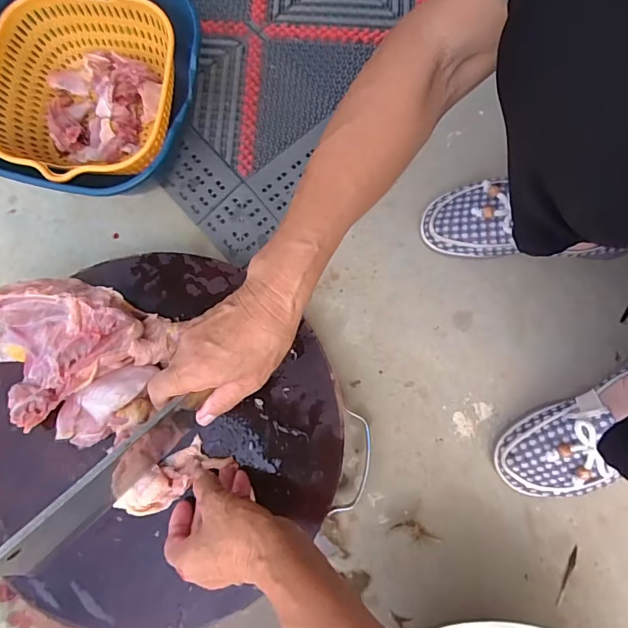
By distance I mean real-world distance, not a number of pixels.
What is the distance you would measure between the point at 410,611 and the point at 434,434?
17.7cm

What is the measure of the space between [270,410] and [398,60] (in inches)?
12.77

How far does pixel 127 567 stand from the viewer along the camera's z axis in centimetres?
42.2

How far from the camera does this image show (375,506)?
474mm

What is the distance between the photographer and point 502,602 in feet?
1.516

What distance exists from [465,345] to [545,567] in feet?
0.803

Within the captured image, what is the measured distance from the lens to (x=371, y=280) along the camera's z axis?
521mm

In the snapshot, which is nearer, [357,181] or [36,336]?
[357,181]

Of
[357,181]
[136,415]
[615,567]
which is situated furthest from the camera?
[615,567]

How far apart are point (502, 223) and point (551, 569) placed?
37.0cm

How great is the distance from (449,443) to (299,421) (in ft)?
0.564

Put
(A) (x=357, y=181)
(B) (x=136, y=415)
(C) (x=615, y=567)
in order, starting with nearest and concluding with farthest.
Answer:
(A) (x=357, y=181) < (B) (x=136, y=415) < (C) (x=615, y=567)

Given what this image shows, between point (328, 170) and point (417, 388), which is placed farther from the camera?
point (417, 388)

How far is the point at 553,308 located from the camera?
518mm

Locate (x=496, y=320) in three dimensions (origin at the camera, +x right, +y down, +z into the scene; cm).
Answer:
(21.2, 0.7, 51.8)

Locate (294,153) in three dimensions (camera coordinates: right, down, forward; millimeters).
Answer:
(-24, -194, 538)

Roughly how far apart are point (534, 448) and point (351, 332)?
222 mm

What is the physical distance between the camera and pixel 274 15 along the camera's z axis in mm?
577

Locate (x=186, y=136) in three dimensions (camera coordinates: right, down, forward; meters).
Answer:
(-0.156, -0.217, 0.545)

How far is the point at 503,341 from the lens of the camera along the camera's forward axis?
0.515m

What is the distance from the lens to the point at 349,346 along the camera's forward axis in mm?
507

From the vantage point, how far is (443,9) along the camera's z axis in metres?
0.290

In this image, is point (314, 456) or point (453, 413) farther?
point (453, 413)
